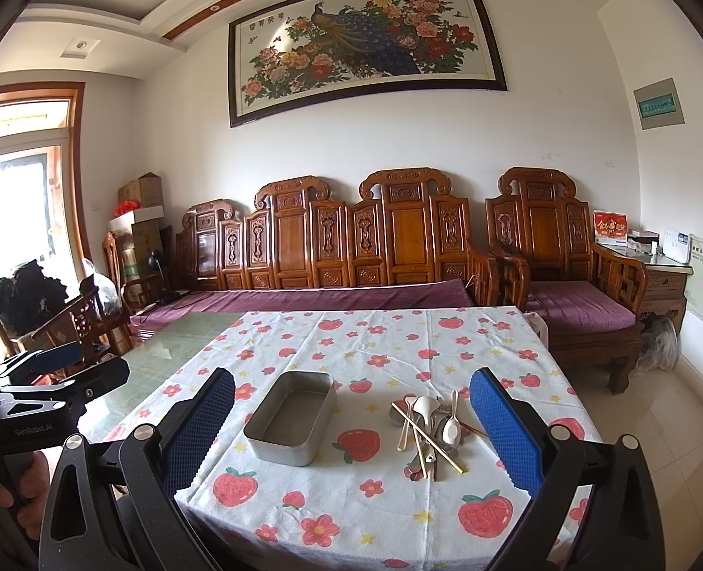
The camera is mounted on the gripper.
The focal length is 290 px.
the spot at x=471, y=187 camera distance = 149cm
the spot at x=350, y=496 camera distance = 34cm
the spot at x=268, y=454 camera distance = 40cm
the spot at x=291, y=301 camera distance = 151cm
the spot at x=128, y=304 camera distance = 151cm
